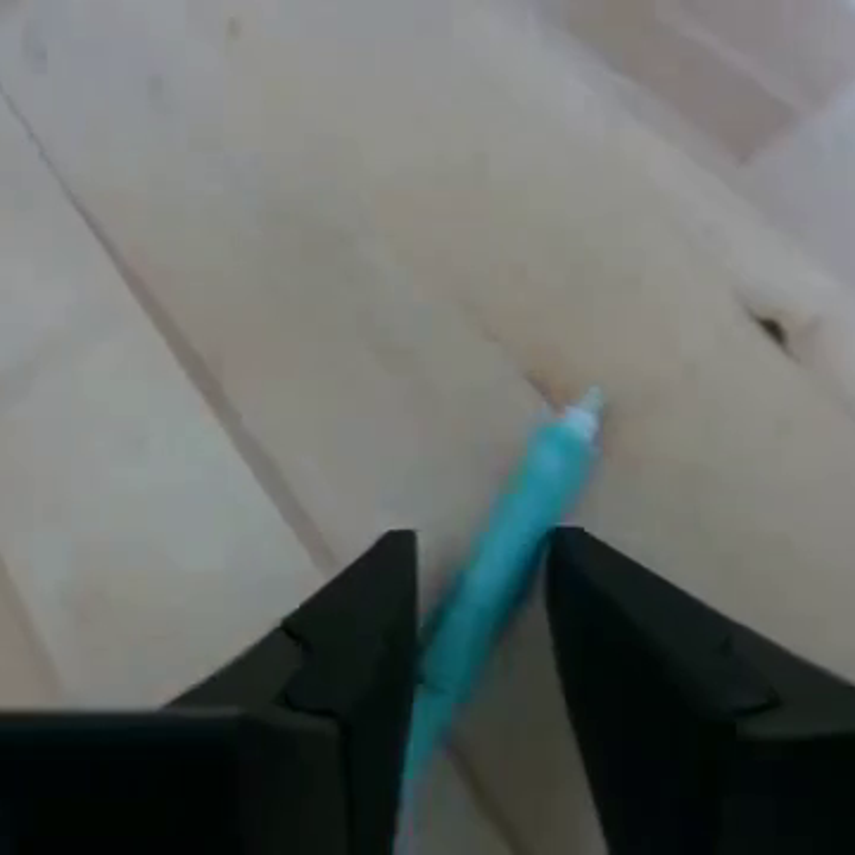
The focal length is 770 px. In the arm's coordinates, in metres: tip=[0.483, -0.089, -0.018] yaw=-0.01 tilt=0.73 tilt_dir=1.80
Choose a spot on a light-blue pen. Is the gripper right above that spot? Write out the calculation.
Light-blue pen: pixel (514, 523)
Where the gripper would land: (490, 569)
Gap right in the picture: about 0.006 m
Gap up in the picture: about 0.001 m
Picture right, in the arm's axes = (cos(yaw), sin(yaw)) = (cos(-0.01), sin(-0.01)) = (1.000, -0.010)
Picture up, in the arm's axes = (-sin(yaw), cos(yaw)) = (0.010, 1.000)
Move = gap right * picture right + gap up * picture up = 0.006 * (1.000, -0.010) + 0.001 * (0.010, 1.000) = (0.006, 0.001) m
Goal = tip + move = (0.483, -0.089) + (0.006, 0.001) = (0.489, -0.088) m
Length of the move = sqrt(0.006^2 + 0.001^2) = 0.006 m
Lined up (within 0.02 m)? 0.006 < 0.02, so yes
